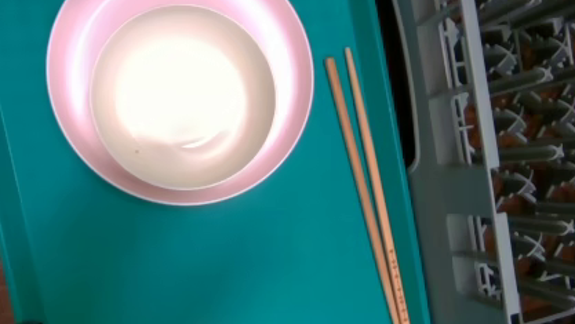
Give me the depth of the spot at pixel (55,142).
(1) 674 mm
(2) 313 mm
(2) 313 mm

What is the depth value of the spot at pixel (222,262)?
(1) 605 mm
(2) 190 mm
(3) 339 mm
(3) 339 mm

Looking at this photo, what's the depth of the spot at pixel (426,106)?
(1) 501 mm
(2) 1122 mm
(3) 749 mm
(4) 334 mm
(4) 334 mm

